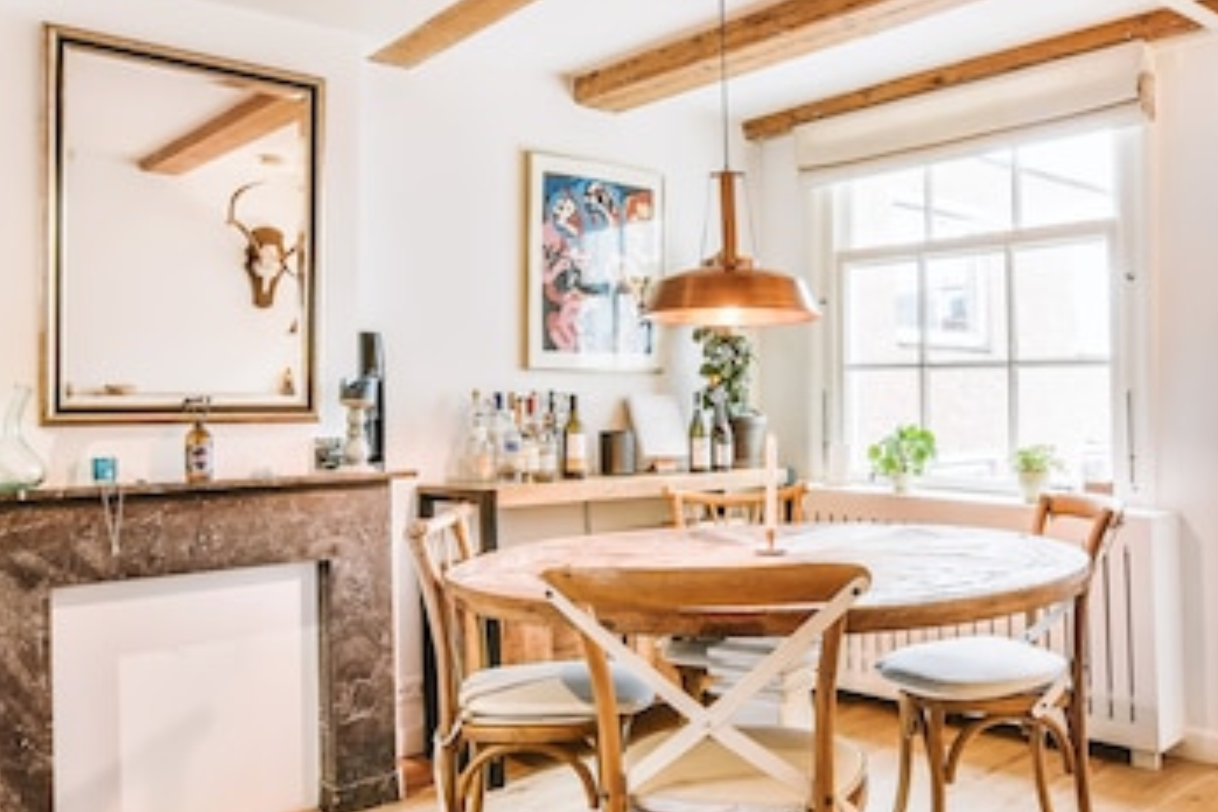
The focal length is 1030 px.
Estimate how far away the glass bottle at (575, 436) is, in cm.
385.9
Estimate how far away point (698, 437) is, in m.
4.180
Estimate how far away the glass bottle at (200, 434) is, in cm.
291.0
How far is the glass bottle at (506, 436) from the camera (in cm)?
367.7
